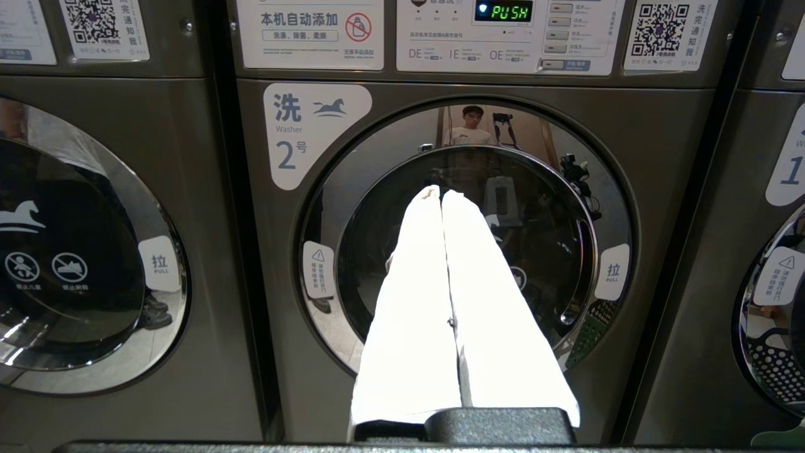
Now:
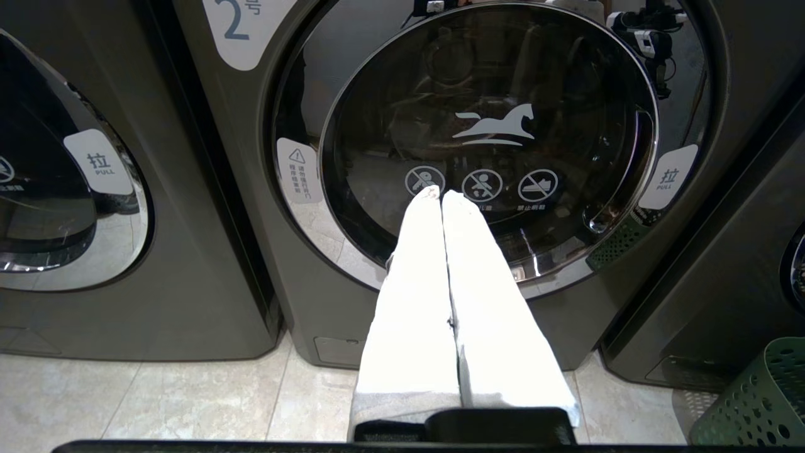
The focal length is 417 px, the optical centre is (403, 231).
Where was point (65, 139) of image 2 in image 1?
[140, 244]
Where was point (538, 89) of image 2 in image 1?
[501, 206]
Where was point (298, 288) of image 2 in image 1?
[304, 390]
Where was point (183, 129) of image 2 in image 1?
[230, 238]
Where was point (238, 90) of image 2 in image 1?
[281, 205]
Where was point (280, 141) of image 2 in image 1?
[307, 243]
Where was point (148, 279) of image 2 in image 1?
[165, 381]
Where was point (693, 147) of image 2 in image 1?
[625, 246]
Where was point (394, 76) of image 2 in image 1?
[395, 194]
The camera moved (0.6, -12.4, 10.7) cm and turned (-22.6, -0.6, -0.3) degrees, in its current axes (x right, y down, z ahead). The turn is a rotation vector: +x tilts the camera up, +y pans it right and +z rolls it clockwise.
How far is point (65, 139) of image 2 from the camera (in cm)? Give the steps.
Same point in image 1: (140, 244)
Lens distortion: small
Corrected for the turn = (140, 244) rotated by (22.6, 0.6, 0.3) degrees = (128, 71)
Parallax in y = 71 - 139 = -68 px
Pixels from centre = 71 - 231 = -160 px
Depth = (focal length * move down - pixels from centre * move ahead) / parallax = (417 * (-12.4) - (-160) * 10.7) / (-68) = (-5170.8 - (-1712)) / (-68) = -3458.8 / (-68) = 50.9 cm
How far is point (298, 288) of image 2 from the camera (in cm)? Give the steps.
Same point in image 1: (304, 390)
Lens distortion: small
Corrected for the turn = (304, 390) rotated by (22.6, 0.6, 0.3) degrees = (315, 218)
Parallax in y = 218 - 288 = -70 px
Pixels from centre = 218 - 231 = -13 px
Depth = (focal length * move down - pixels from centre * move ahead) / parallax = (417 * (-12.4) - (-13) * 10.7) / (-70) = (-5170.8 - (-139.1)) / (-70) = -5031.7 / (-70) = 71.9 cm
